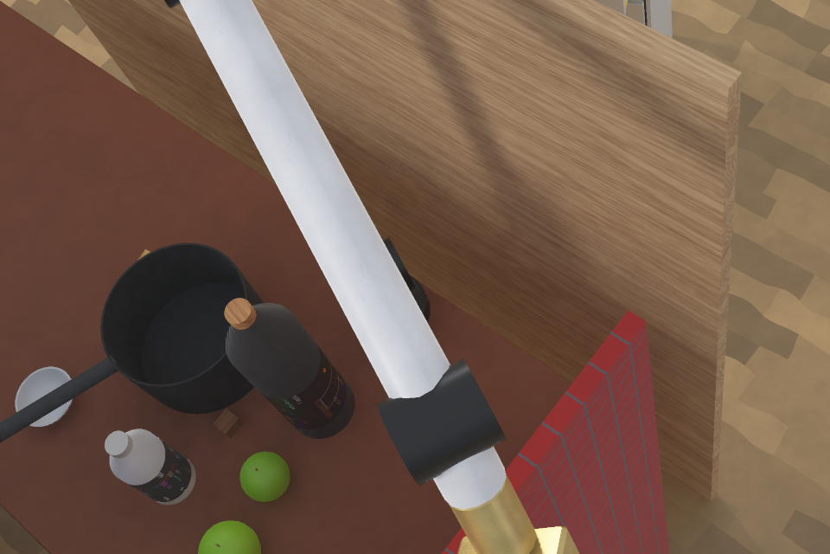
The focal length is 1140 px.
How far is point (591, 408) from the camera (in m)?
1.09
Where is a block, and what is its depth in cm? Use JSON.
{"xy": [228, 423], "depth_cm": 148.0}
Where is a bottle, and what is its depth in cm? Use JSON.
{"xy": [150, 466], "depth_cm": 137.0}
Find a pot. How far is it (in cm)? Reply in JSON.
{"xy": [164, 334], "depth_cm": 157.7}
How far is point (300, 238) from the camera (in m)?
1.60
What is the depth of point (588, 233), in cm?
142.5
